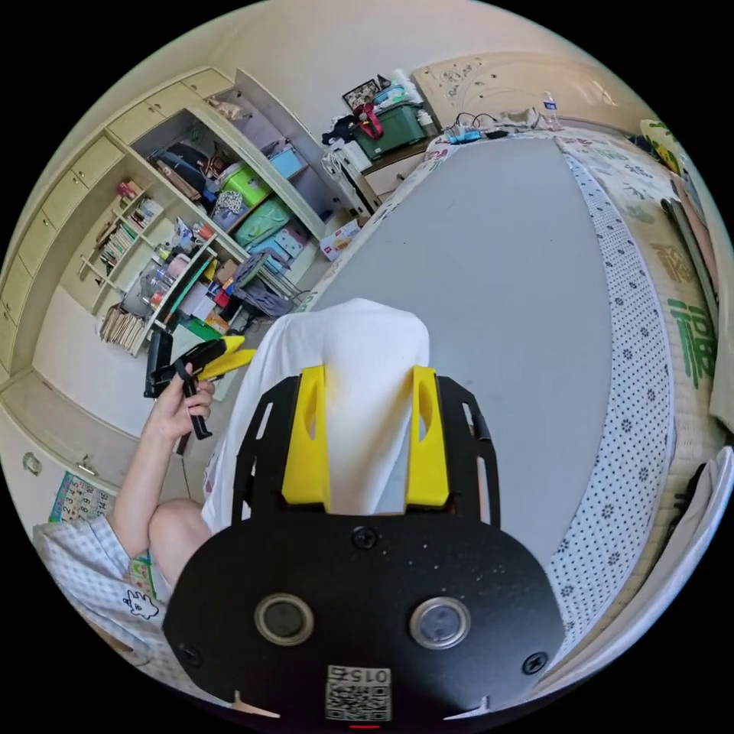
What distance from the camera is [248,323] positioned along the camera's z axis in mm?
2470

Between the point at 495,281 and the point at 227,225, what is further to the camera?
the point at 227,225

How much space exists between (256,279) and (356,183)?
126.7cm

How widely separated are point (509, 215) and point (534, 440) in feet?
1.286

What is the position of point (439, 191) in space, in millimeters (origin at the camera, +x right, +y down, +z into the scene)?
(201, -542, 482)

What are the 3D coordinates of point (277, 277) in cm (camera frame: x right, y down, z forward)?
(-98.6, -103.9, 203.2)

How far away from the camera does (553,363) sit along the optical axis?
15.7cm

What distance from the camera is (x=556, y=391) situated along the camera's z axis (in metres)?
0.145

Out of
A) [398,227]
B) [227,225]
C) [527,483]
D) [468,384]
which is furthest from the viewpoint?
[227,225]

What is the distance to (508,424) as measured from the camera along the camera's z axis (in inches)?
6.12

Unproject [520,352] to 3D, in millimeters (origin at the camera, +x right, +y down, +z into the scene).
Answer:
(143, -23, 179)

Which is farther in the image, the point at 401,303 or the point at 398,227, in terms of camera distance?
the point at 398,227

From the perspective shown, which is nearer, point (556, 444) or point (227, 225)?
point (556, 444)

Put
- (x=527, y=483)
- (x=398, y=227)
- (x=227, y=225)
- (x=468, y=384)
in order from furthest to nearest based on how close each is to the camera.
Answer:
(x=227, y=225) → (x=398, y=227) → (x=468, y=384) → (x=527, y=483)

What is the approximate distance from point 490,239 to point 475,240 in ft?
0.083

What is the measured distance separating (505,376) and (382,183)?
194.7 centimetres

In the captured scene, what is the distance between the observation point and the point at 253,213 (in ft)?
5.580

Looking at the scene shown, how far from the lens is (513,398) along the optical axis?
0.535 feet

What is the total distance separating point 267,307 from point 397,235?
1756mm

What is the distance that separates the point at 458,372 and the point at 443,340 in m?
0.047

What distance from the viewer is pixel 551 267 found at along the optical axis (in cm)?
20.0

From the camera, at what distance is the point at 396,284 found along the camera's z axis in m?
0.340

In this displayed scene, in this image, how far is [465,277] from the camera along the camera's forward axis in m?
0.265
